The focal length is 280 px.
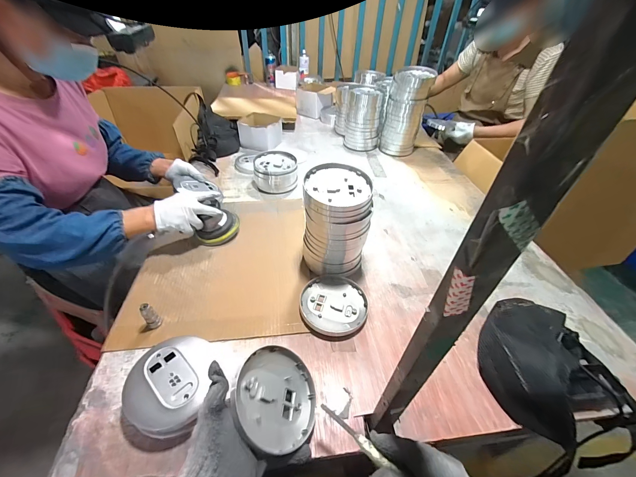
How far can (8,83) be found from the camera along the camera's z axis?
0.52 m

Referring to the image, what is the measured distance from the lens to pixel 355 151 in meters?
1.10

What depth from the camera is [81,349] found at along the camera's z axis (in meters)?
0.92

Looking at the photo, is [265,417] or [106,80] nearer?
[265,417]

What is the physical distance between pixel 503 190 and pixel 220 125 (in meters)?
1.08

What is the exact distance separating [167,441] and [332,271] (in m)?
0.40

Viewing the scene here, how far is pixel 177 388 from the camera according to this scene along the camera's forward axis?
411 mm

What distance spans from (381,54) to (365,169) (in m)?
1.14

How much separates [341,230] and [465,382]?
0.35 m

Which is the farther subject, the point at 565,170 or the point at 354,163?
the point at 354,163

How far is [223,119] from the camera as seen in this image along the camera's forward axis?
1068 mm

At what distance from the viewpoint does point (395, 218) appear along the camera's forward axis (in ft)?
2.61

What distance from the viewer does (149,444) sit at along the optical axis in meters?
0.40

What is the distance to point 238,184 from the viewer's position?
89.2cm

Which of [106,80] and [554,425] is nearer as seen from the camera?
[554,425]

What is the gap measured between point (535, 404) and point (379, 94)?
37.55 inches

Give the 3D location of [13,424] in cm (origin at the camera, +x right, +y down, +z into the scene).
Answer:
(-105.4, 64.6, 97.9)

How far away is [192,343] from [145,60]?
172.7 centimetres

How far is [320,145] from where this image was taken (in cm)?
112.3

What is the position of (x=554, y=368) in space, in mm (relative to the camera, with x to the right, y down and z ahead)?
(348, 191, 416)

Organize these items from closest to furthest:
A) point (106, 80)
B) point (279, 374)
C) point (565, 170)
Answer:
point (565, 170) < point (279, 374) < point (106, 80)

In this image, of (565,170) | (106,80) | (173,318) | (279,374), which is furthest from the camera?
(106,80)

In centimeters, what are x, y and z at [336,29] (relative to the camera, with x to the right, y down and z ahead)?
(10.5, -118.9, 160.3)
